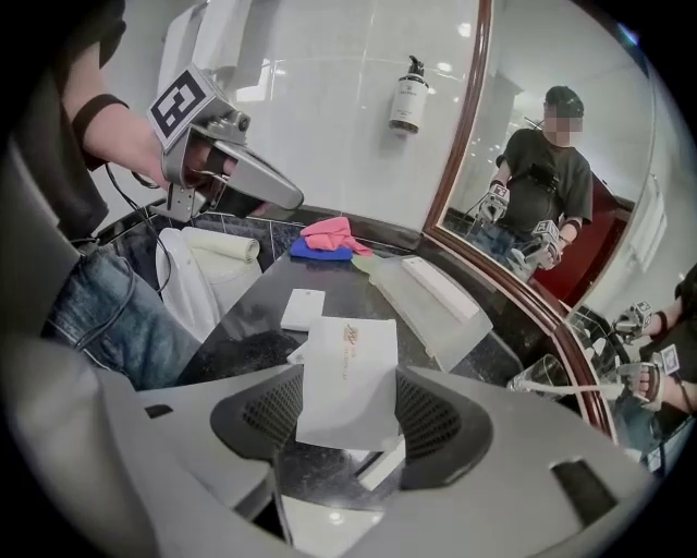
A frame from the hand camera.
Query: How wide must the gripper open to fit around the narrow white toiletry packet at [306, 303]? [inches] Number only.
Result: 2.4
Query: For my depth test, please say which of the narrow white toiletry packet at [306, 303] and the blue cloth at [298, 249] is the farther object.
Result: blue cloth
